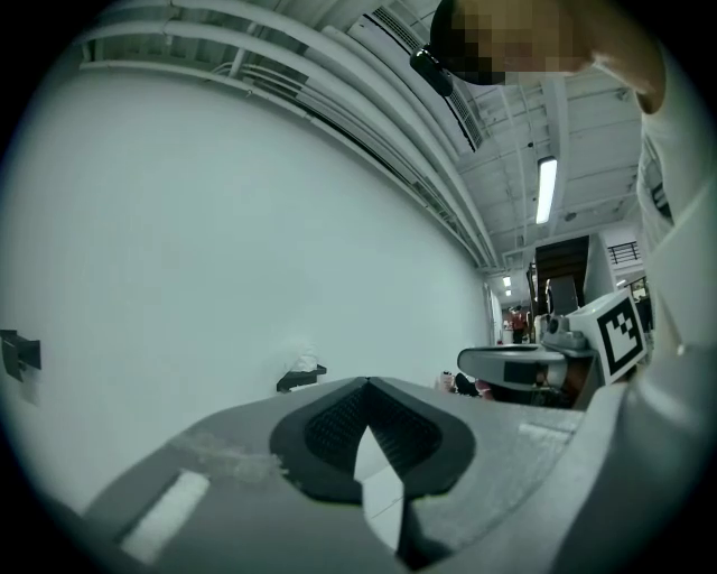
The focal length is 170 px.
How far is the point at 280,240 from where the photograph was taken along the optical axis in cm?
66.5

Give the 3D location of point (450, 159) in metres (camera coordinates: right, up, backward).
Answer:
(0.798, 1.127, -1.184)

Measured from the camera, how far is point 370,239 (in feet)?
3.482

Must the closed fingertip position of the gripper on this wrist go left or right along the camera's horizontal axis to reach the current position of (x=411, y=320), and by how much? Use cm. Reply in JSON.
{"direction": "right", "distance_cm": 36.7}

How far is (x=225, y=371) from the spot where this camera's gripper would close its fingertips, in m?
0.602

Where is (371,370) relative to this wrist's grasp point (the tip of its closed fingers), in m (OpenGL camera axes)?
(0.051, -0.393, -0.745)

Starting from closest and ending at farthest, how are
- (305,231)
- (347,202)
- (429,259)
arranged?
(305,231)
(347,202)
(429,259)

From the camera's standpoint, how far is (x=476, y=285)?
121.05 inches

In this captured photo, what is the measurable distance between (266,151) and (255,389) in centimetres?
107.5

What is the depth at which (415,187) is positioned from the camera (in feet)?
5.177

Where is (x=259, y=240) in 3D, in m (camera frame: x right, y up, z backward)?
(-0.401, 0.186, -0.604)

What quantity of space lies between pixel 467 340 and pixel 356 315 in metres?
2.040

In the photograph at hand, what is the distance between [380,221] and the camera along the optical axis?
46.33 inches

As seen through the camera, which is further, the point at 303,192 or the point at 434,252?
the point at 434,252

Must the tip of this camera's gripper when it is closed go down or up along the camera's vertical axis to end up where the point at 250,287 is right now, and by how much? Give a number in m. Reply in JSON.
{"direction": "up", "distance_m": 0.053}

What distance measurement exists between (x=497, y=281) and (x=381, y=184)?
4473mm

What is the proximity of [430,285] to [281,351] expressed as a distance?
1.367 meters

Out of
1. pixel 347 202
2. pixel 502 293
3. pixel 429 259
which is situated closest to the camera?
pixel 347 202

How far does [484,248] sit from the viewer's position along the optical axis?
8.312 ft

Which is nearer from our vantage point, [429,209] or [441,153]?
[441,153]

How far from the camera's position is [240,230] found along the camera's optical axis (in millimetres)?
558

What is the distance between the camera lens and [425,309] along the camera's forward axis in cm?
136.6

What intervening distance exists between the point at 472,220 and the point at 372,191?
163.4 centimetres

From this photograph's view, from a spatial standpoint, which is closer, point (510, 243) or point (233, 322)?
point (233, 322)

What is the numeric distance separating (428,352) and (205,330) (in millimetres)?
1419

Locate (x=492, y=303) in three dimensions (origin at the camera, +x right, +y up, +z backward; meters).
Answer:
(3.395, -0.409, -3.721)

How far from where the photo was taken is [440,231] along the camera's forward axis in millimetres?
2095
